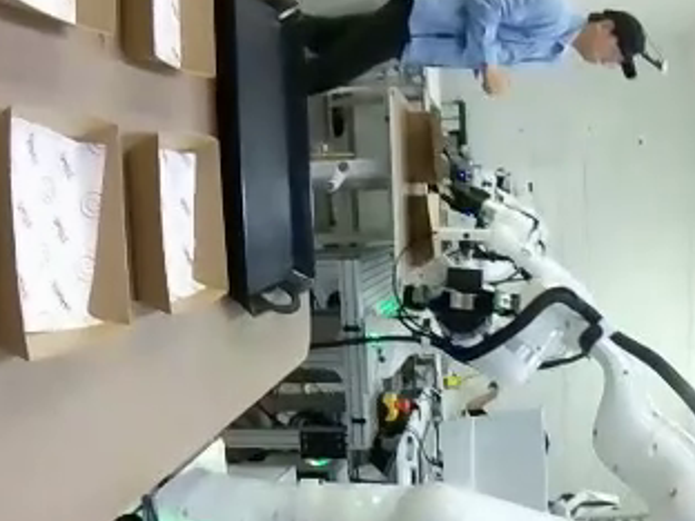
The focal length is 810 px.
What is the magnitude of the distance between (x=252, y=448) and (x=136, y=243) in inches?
82.10

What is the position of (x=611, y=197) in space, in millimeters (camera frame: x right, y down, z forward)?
(1577, -394, 4655)

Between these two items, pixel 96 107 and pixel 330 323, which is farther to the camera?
pixel 330 323

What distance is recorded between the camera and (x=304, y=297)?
1.12m

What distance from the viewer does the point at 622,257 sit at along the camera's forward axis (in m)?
4.69

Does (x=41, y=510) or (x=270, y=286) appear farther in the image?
(x=270, y=286)

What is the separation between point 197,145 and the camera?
0.73 meters

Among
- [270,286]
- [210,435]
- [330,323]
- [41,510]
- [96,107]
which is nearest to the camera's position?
[41,510]

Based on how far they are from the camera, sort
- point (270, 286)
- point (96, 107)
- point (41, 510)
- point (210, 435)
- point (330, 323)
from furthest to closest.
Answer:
point (330, 323)
point (270, 286)
point (210, 435)
point (96, 107)
point (41, 510)

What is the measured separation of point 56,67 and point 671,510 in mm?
877

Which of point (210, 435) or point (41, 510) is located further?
point (210, 435)

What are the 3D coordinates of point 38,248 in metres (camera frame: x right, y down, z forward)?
(-0.199, -0.010, 0.495)

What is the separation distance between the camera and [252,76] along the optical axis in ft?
2.95

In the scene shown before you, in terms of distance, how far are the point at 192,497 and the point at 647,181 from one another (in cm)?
420.0

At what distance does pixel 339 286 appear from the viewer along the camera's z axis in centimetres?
266.1

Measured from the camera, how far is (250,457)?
2612 millimetres

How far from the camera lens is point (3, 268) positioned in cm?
43.4

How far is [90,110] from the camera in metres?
0.57

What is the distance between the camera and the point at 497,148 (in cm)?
467.3

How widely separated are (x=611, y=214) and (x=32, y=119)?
14.918 feet

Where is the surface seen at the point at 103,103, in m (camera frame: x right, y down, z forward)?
(-0.187, -0.122, 0.594)

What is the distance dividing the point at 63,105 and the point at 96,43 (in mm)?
76

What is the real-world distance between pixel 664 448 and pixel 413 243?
181.8 centimetres
